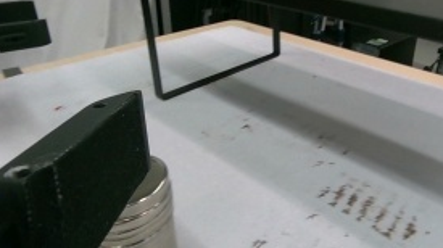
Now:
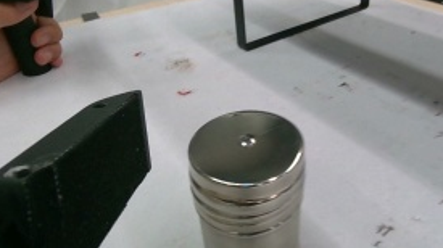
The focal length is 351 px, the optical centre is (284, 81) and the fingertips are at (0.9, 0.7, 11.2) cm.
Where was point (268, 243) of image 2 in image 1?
out of view
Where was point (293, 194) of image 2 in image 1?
[161, 211]
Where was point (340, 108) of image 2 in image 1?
[239, 147]
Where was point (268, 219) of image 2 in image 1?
[140, 233]
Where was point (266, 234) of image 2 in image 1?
[140, 245]
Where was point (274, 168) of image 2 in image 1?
[143, 193]
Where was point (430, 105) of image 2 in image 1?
[315, 139]
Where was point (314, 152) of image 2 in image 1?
[211, 186]
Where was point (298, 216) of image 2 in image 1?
[173, 232]
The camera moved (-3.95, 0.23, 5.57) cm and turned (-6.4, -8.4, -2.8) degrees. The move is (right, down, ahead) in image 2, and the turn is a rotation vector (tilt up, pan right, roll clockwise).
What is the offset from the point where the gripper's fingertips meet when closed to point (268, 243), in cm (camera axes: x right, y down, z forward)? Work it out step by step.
Match in image 1: out of view, so can't triangulate
Depth ≈ 12.3 cm
Right of the camera = (x - centre x) * depth / focal length = (268 - 284) * 12.3 / 351 = -0.6 cm
Down from the camera = (y - centre y) * depth / focal length = (243 - 81) * 12.3 / 351 = 5.7 cm
From the fingertips = (right, down, depth) - fingertips = (-0.6, 5.7, 12.3) - (0.9, 0.7, 11.2) = (-1.5, 5.0, 1.1) cm
Between the fingers? no
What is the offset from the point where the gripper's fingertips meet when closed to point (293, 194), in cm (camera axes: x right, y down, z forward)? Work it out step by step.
Match in image 1: (161, 211)
Lens distortion: small
Corrected for the turn = (161, 211) rotated by (6.4, 8.4, 2.8) degrees = (215, 159)
Parallax in x = 215 - 293 = -78 px
Pixels from centre = 215 - 284 = -69 px
Depth = (focal length * move right - pixels from centre * move ahead) / parallax = (351 * (-3.95) - (-69) * 5.57) / (-78) = (-1386.45 - (-384.33)) / (-78) = -1002.12 / (-78) = 12.8 cm
Right of the camera = (x - centre x) * depth / focal length = (293 - 284) * 12.8 / 351 = 0.3 cm
Down from the camera = (y - centre y) * depth / focal length = (194 - 81) * 12.8 / 351 = 4.1 cm
From the fingertips = (right, down, depth) - fingertips = (0.3, 4.1, 12.8) - (0.9, 0.7, 11.2) = (-0.6, 3.4, 1.6) cm
Between the fingers? no
